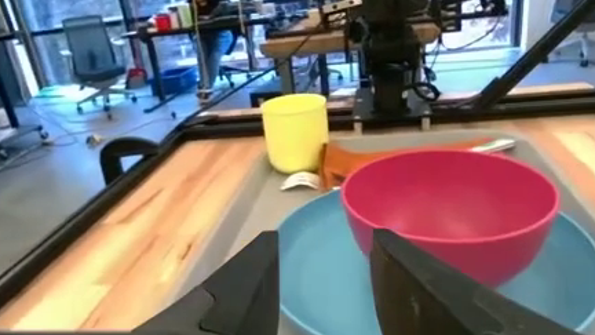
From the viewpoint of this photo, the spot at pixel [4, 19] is 4337 millimeters away.
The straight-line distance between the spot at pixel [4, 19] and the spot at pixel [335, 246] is 5135 millimeters.
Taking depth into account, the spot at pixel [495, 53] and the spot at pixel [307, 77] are 2500 millimeters apart.
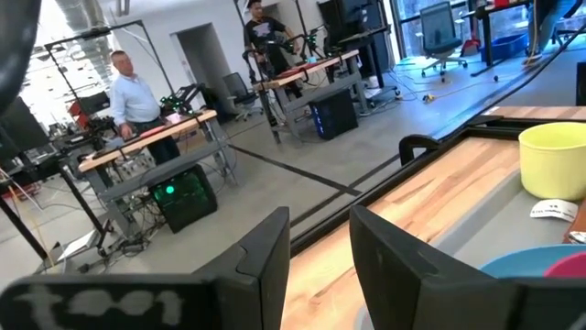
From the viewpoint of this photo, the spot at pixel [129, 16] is 5287 millimeters away.
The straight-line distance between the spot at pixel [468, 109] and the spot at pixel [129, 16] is 5690 millimeters.
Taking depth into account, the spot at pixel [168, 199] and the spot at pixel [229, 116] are 3956 millimeters apart.
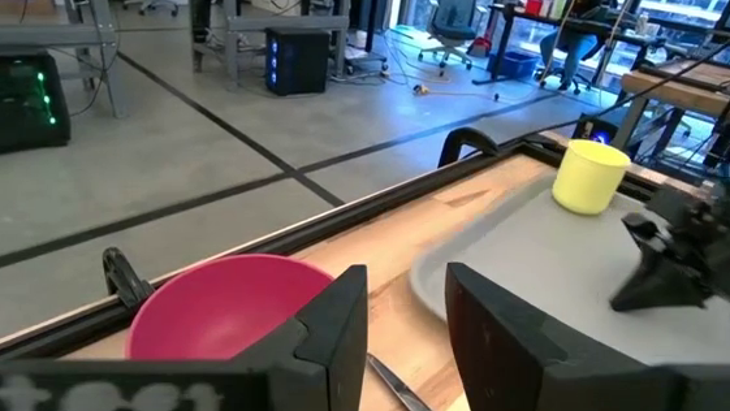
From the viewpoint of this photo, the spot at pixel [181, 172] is 2323 millimeters away.
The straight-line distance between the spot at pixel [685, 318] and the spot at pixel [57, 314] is 1702 millimeters.
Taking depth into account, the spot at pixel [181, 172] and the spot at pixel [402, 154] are 1423 millimeters apart.
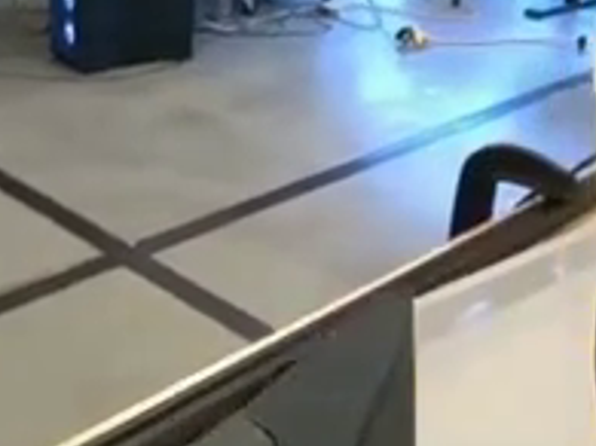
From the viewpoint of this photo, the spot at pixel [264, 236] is 2655 millimeters away.
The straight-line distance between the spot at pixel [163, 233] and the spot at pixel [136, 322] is 438 millimeters.
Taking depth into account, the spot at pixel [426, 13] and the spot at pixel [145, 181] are 2408 millimeters apart.
